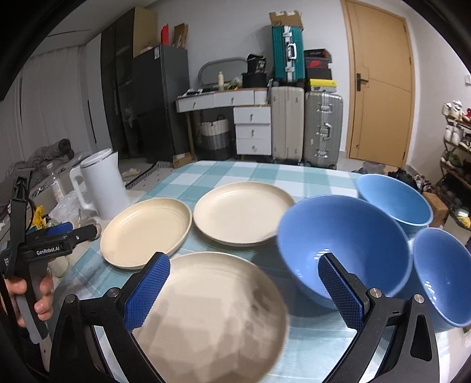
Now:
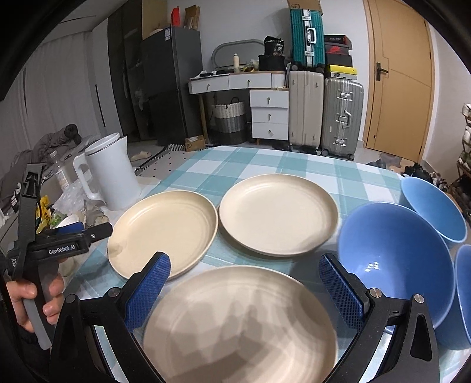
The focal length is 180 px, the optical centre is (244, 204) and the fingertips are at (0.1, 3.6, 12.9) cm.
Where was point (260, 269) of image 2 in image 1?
[221, 254]
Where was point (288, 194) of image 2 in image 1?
[255, 198]
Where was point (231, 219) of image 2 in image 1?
[204, 219]
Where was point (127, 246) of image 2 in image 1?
[117, 244]
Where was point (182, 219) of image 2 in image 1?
[164, 221]
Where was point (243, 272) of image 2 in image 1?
[207, 257]
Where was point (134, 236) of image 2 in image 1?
[123, 238]
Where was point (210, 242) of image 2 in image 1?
[184, 236]
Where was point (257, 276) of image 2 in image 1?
[219, 261]
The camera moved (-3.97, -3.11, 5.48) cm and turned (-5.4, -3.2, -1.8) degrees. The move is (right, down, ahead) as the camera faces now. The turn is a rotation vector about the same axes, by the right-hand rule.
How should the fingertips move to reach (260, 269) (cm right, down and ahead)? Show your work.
Match in image 1: (221, 254)
Lens distortion: small
Corrected for the turn = (221, 254) rotated by (5.4, 3.2, 1.8) degrees = (230, 235)
Disparity in y = 235 - 269 = -34 px
Pixels from centre = 235 - 204 = 31 px
Depth = (focal length * move down - pixels from centre * move ahead) / disparity = (180 * (-3.11) - 31 * 5.48) / (-34) = (-559.8 - 169.88) / (-34) = -729.68 / (-34) = 21.5 cm
Right of the camera: about 2.0 cm
Down from the camera: about 8.2 cm
Offset = (right, down, depth) - fingertips = (2.0, 8.2, 21.5) - (0.1, 3.6, 12.9) = (1.9, 4.6, 8.6) cm
Would closing now pinch that exact spot? no
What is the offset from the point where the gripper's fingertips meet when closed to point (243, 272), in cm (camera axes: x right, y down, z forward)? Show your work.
Match in image 1: (207, 257)
Lens distortion: small
Corrected for the turn = (207, 257) rotated by (5.4, 3.2, 1.8) degrees = (217, 238)
Disparity in y = 238 - 272 = -34 px
Pixels from centre = 238 - 204 = 34 px
Depth = (focal length * move down - pixels from centre * move ahead) / disparity = (180 * (-3.11) - 34 * 5.48) / (-34) = (-559.8 - 186.32) / (-34) = -746.12 / (-34) = 21.9 cm
Right of the camera: about -0.1 cm
Down from the camera: about 8.7 cm
Offset = (right, down, depth) - fingertips = (-0.1, 8.7, 21.9) - (0.1, 3.6, 12.9) = (-0.2, 5.1, 9.0) cm
Would closing now pinch that exact spot? no
